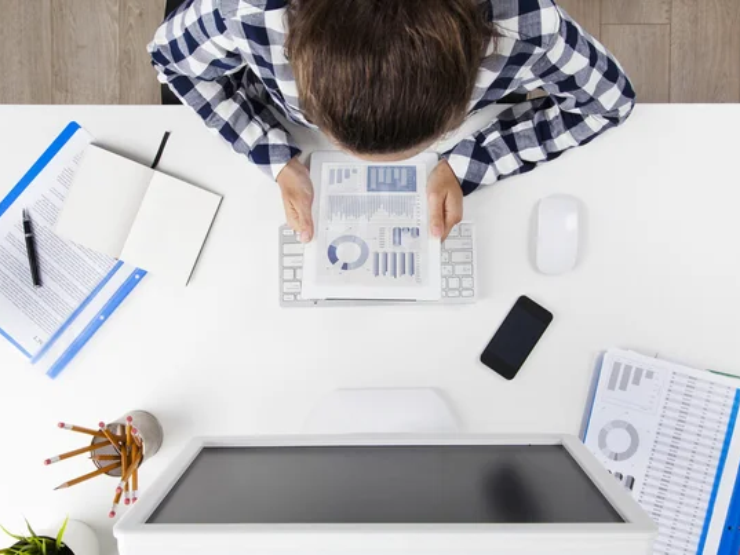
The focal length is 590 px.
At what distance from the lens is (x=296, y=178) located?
821 mm

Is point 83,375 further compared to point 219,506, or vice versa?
point 83,375

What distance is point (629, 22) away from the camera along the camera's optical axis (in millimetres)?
1474

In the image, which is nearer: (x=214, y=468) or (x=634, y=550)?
(x=634, y=550)

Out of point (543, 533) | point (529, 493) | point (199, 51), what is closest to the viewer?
point (543, 533)

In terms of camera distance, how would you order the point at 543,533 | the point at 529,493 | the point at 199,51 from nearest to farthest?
the point at 543,533 → the point at 529,493 → the point at 199,51

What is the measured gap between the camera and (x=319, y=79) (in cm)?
56

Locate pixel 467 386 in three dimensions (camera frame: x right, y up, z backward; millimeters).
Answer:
(141, -157, -862)

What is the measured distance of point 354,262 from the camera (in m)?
0.80

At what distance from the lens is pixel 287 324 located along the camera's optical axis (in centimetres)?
86

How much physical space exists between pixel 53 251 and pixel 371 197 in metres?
0.46

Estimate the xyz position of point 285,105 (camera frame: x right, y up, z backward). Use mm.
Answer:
(-115, 235, -806)

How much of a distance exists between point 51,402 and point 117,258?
0.23 meters

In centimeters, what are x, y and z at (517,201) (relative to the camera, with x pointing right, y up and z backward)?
(21, 11, -86)

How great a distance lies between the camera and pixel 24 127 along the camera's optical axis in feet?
2.75

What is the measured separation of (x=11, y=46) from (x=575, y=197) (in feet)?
4.62

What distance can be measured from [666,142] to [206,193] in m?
0.66

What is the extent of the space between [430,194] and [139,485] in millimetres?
598

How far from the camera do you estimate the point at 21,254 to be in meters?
0.84

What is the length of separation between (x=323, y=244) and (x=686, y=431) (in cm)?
57

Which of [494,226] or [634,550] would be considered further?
[494,226]

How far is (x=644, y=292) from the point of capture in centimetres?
86

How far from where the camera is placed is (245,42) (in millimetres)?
693
